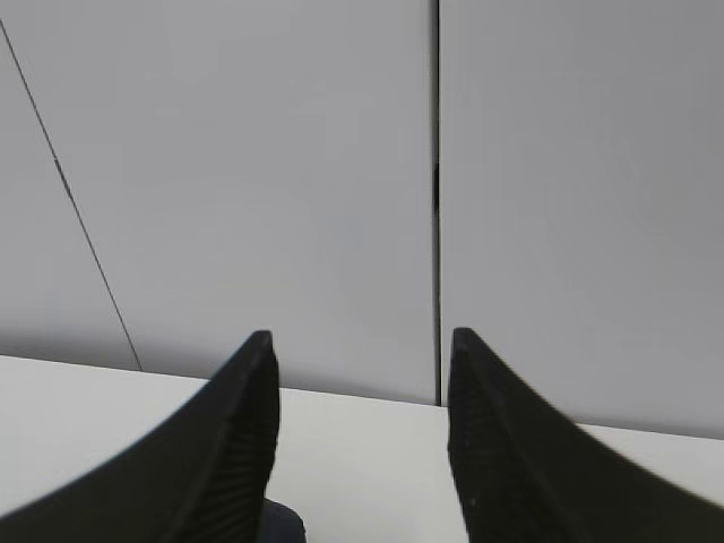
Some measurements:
Would the wall panel at pixel (227, 169) be more than 100 centimeters from the camera in this shot? Format: JSON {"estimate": false}
Checking: how far is the spot at (37, 496) from my camera right now? Report lengths in centimetres. Format: JSON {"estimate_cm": 53.1}
camera distance: the spot at (552, 467) less than the spot at (395, 46)? Format: JSON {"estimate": true}
Can you see whether the spot at (569, 440) or the spot at (572, 186) is farther from the camera? Format: JSON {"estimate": "spot at (572, 186)"}
How far apart, point to point, are the spot at (637, 483) and the wall panel at pixel (227, 169)? Report lengths in centimetres. Format: JSON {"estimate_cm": 43.8}
Depth reading at the spot at (696, 282)? Report lengths in centimetres. Format: JSON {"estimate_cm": 43.0}
Depth estimate for the spot at (637, 483), please. Report lengths in centimetres. Format: JSON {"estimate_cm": 6.6}
